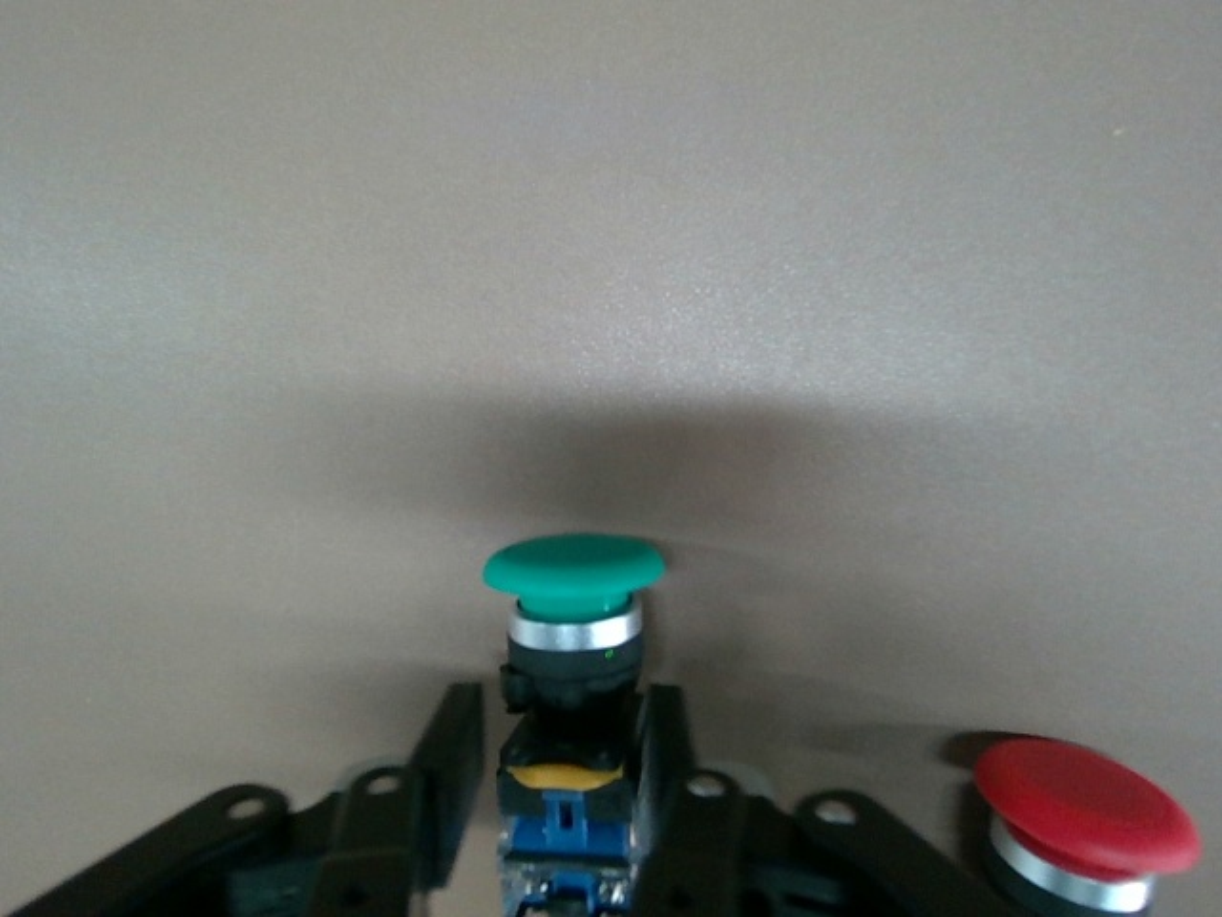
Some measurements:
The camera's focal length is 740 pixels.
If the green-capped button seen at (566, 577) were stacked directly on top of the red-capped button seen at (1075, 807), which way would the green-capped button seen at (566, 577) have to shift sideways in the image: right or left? right
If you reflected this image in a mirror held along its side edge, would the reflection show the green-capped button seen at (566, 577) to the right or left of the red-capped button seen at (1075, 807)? right
